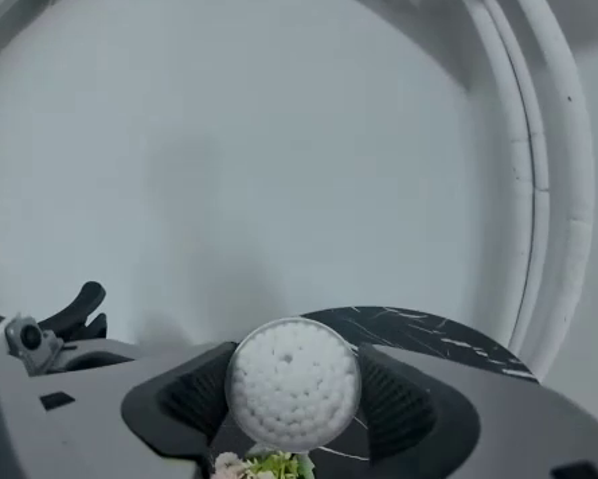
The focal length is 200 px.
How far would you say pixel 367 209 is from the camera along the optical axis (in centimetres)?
71.8

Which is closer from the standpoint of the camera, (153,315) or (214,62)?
(214,62)

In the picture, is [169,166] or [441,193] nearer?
[169,166]

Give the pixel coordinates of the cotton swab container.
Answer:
[293, 386]

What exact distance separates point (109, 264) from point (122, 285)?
0.10 meters

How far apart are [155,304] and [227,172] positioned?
0.56 m

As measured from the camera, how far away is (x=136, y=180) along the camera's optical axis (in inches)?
22.58

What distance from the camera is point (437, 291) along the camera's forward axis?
840mm

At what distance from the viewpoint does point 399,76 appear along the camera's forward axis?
2.124 feet

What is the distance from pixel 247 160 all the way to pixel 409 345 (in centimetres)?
74.0

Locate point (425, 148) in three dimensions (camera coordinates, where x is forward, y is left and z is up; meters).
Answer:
(0.712, -0.508, 0.366)

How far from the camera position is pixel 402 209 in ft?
2.43

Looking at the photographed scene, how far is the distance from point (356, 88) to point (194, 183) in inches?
26.18

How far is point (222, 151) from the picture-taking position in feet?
2.00

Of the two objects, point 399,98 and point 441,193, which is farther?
point 441,193

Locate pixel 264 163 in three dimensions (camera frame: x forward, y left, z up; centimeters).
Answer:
(63.7, 11.3, 24.8)

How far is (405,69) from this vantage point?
2.115 feet

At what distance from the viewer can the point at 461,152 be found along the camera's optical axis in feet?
2.43
